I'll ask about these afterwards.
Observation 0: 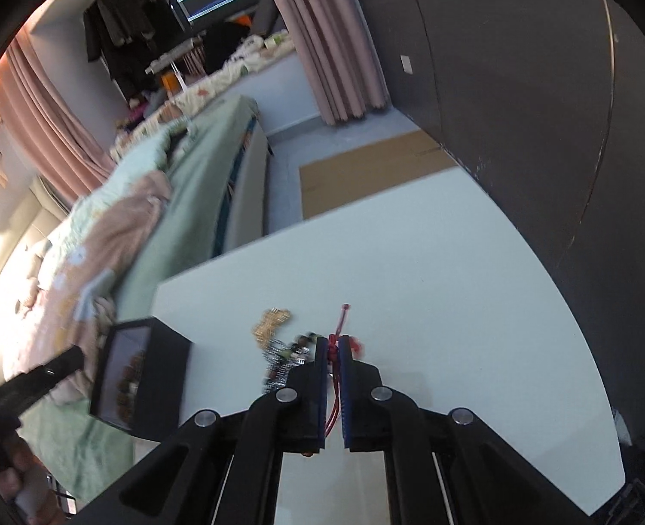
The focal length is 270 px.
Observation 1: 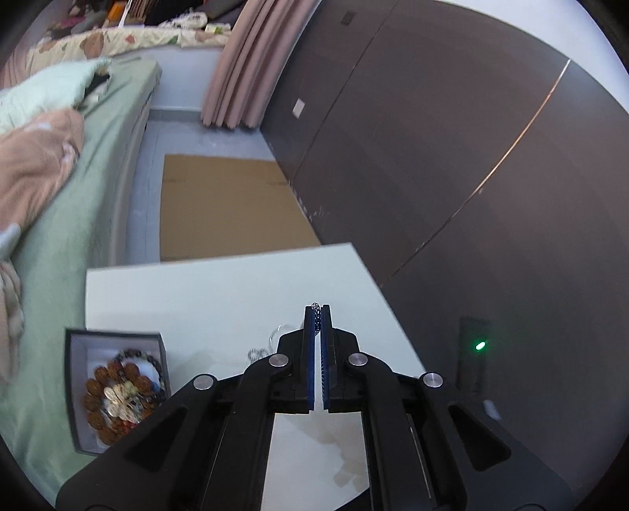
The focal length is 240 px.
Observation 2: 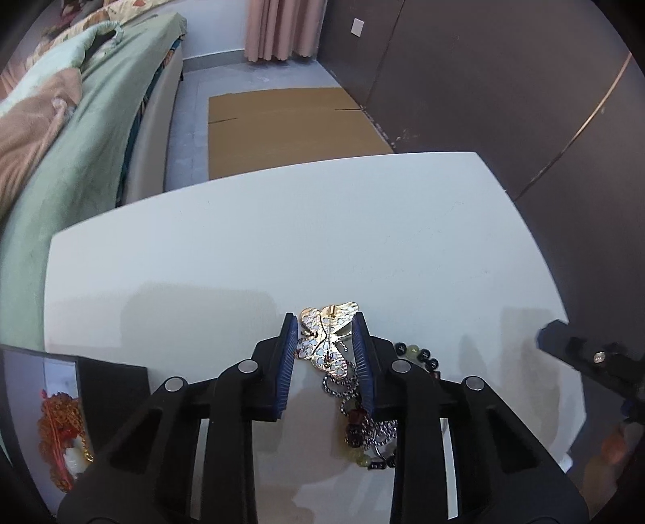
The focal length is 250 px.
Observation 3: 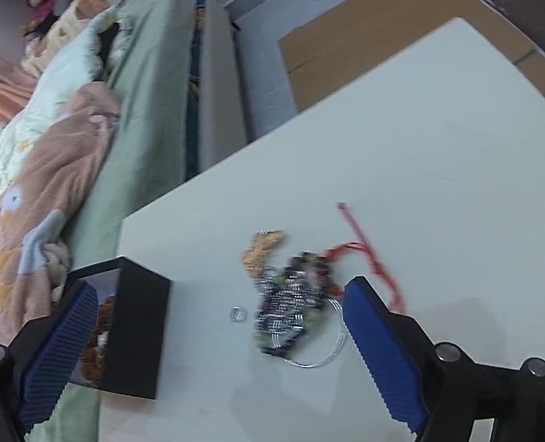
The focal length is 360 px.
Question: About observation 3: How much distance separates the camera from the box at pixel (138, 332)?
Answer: ~27.3cm.

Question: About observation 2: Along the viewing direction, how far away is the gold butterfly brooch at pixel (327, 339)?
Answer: ~12.6cm.

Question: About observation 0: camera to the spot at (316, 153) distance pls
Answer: ~137.1cm.

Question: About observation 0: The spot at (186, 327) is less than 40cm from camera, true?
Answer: Yes.

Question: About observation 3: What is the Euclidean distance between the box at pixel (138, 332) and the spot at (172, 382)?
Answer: ~5.1cm.

